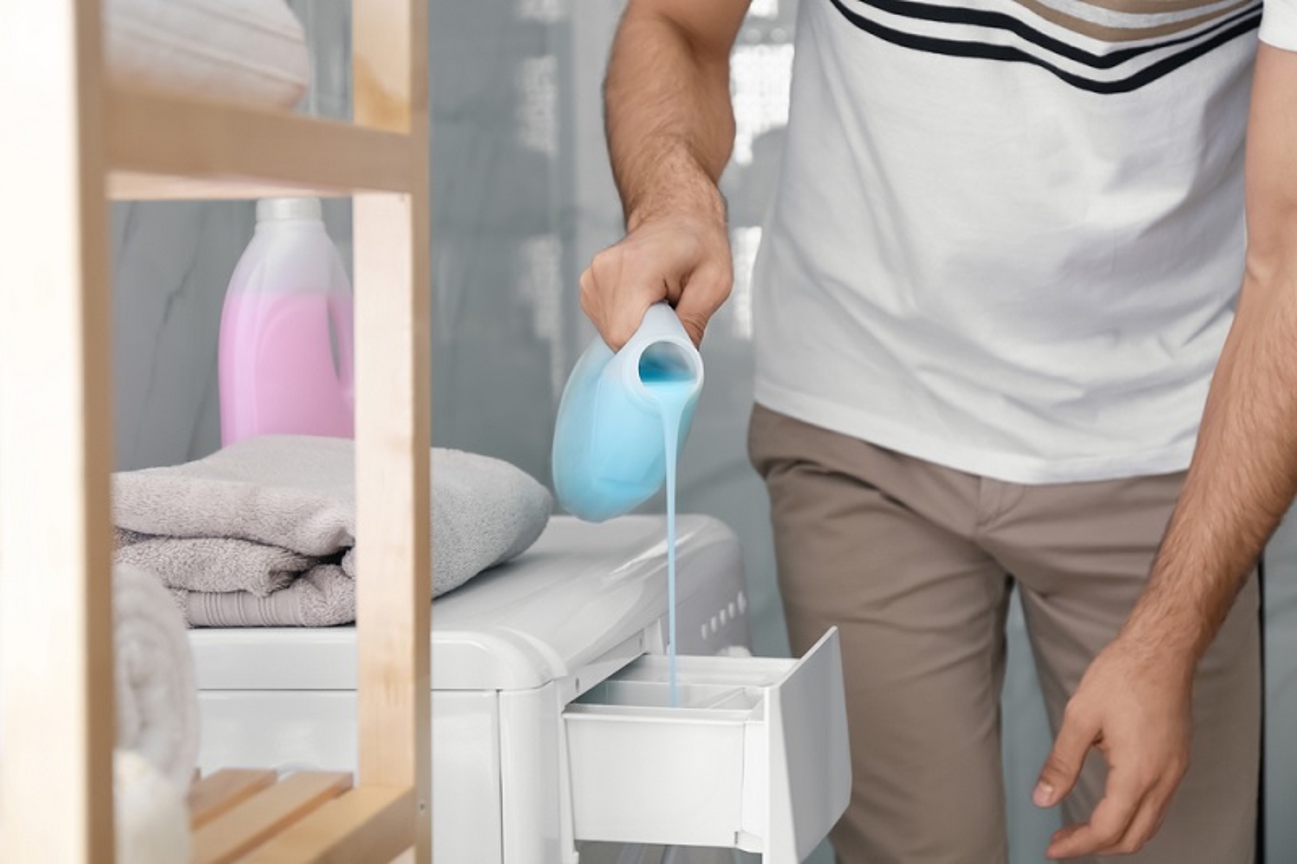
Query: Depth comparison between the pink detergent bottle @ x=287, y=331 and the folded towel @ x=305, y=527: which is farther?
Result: pink detergent bottle
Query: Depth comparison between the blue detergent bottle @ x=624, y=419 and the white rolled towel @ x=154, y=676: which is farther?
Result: blue detergent bottle
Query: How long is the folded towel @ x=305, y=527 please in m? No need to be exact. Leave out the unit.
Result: 0.3
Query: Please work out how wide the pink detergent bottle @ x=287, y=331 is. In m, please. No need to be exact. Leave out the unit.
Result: 0.1
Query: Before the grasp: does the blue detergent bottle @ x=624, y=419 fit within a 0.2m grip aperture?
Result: Yes.
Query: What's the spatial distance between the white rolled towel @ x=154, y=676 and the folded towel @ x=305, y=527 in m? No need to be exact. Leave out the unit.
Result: 0.4
